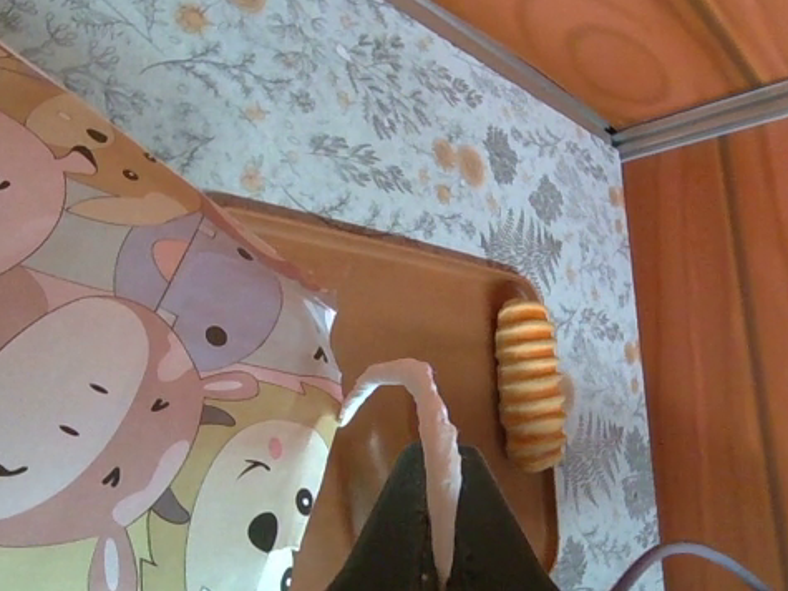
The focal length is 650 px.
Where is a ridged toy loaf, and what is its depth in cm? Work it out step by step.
Pixel: (533, 385)
Endpoints: (526, 297), (537, 472)
Size in the image = sqrt((537 - 526)^2 + (472 - 297)^2) = 175 px
True size: about 14.9 cm
Distance = focal length * true size / size in the image = 650 * 14.9 / 175 = 55.3 cm
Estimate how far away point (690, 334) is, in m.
0.839
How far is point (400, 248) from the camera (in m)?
0.501
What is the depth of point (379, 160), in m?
0.510
